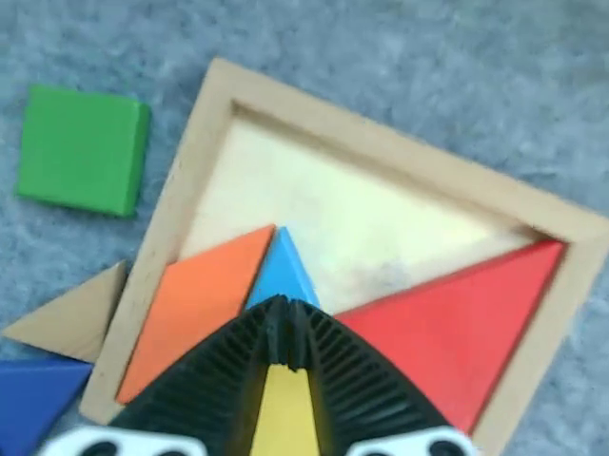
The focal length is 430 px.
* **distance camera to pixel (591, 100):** 0.120 metres
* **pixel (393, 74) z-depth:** 0.124 metres
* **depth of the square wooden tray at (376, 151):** 0.120 metres
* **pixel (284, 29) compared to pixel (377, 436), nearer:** Pixel (377, 436)
